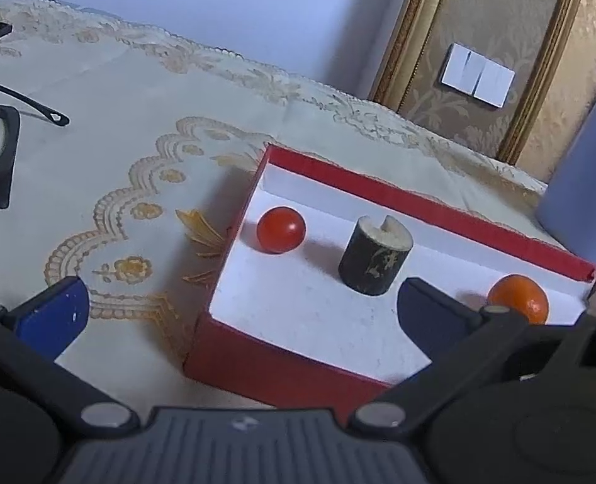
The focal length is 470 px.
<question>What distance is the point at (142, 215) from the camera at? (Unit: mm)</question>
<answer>I'd say 251 mm.</answer>
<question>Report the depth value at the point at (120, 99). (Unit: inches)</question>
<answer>I'd say 14.9 in.</answer>
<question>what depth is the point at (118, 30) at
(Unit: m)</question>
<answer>Roughly 0.568 m from the viewpoint.</answer>
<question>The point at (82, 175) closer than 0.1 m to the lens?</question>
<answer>no</answer>
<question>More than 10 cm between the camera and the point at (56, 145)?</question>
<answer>yes</answer>
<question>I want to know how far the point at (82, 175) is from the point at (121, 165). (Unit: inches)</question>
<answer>About 1.3 in, straight-line.</answer>
